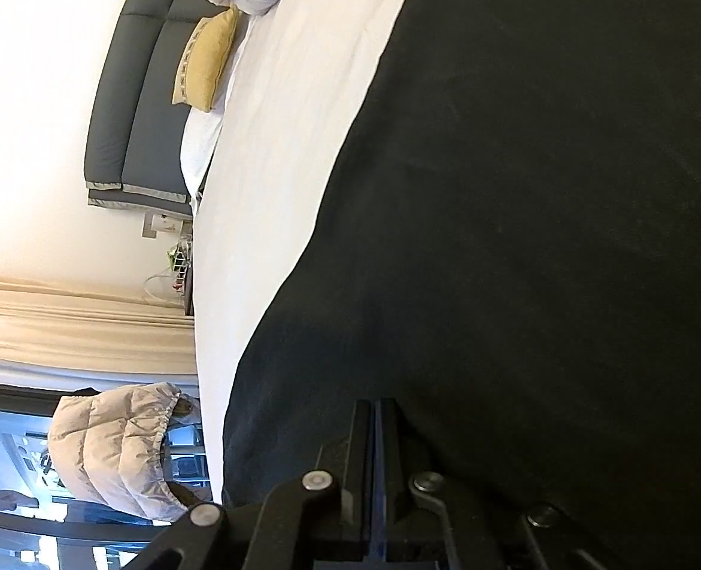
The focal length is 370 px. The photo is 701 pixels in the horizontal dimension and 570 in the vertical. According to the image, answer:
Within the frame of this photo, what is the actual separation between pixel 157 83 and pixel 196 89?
1.473ft

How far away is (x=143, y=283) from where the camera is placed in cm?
201.5

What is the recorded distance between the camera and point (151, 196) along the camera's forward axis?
172.7cm

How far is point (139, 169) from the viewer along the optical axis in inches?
63.32

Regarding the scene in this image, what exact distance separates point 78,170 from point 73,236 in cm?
39.3

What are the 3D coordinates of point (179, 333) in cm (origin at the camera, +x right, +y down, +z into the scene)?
(-91.5, 24.3, 179.5)

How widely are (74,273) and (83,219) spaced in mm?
362

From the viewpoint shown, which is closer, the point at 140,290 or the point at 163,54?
the point at 163,54

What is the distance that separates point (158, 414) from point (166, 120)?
4.424 feet

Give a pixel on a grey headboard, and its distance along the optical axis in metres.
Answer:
[138,76], 1.353 metres

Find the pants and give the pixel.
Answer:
(587, 196)

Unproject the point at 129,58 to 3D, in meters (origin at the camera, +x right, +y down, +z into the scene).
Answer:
(-1.090, -1.109, 1.281)

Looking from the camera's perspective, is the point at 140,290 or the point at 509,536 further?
the point at 140,290

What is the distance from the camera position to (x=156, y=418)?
3.696 ft

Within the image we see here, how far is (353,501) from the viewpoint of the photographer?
77 millimetres

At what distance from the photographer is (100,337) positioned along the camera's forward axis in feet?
5.116

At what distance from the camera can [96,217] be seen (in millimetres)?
1721

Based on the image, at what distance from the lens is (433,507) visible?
71 mm

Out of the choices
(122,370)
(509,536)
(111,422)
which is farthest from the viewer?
(122,370)
